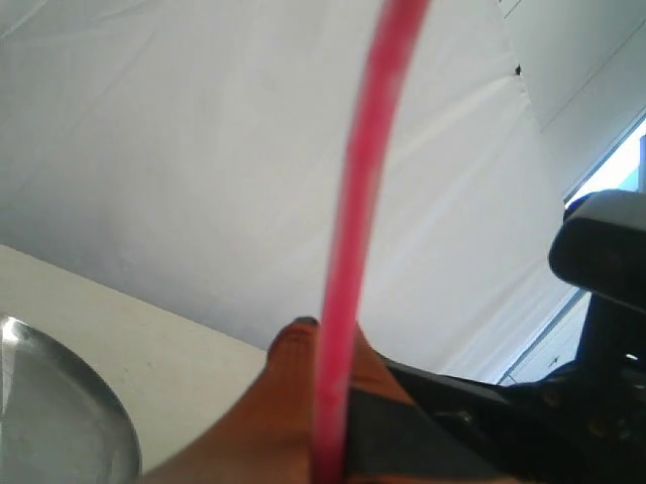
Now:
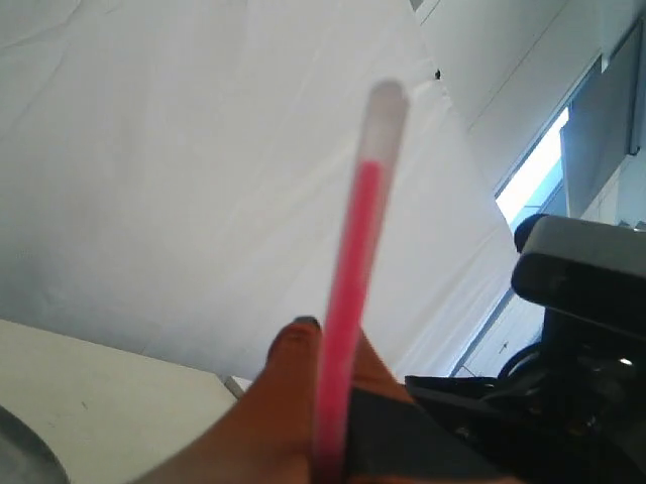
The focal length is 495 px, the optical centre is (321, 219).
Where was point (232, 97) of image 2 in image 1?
[308, 81]
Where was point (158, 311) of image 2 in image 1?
[219, 284]
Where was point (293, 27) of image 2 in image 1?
[375, 14]
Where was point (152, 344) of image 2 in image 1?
[211, 316]
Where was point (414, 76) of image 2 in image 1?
[493, 70]
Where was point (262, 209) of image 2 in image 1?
[326, 194]
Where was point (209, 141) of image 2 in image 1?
[282, 123]
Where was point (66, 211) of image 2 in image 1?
[144, 180]
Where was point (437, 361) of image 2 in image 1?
[486, 366]
